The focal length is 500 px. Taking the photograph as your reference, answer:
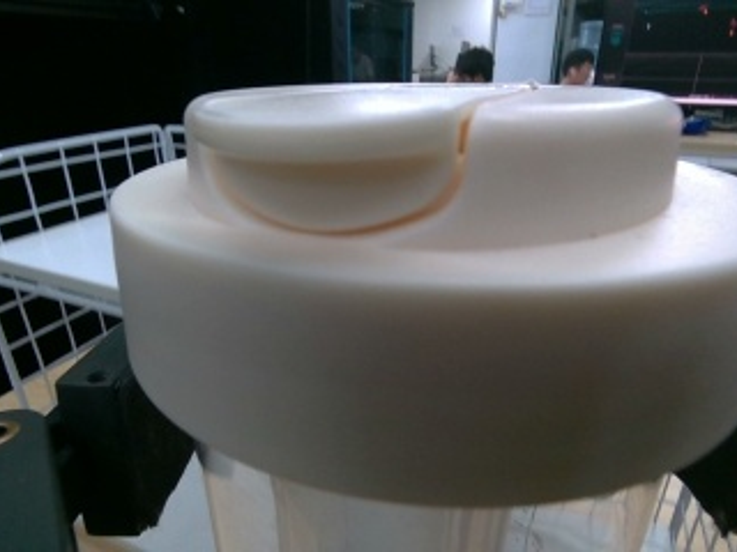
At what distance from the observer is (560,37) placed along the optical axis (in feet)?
11.260

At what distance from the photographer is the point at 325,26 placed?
156.1cm

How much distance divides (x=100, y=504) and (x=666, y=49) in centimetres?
203.5

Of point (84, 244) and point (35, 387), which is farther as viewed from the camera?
point (35, 387)

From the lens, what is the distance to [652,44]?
1.654 metres

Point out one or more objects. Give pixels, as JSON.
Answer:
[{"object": "lid", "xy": [447, 277]}]

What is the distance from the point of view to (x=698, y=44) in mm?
1602

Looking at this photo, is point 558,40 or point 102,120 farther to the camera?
point 558,40

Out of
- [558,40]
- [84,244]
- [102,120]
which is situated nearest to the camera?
[84,244]

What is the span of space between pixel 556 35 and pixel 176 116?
9.958 feet

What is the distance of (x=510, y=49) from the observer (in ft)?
11.803

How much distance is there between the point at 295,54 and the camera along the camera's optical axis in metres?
1.543

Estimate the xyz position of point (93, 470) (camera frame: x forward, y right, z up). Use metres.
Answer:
(0.072, -0.040, -0.028)

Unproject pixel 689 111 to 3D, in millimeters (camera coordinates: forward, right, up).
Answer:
(1605, 1043, 535)

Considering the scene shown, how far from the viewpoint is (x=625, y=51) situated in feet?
5.561

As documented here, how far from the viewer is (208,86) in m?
1.351

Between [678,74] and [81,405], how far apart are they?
2.038 metres
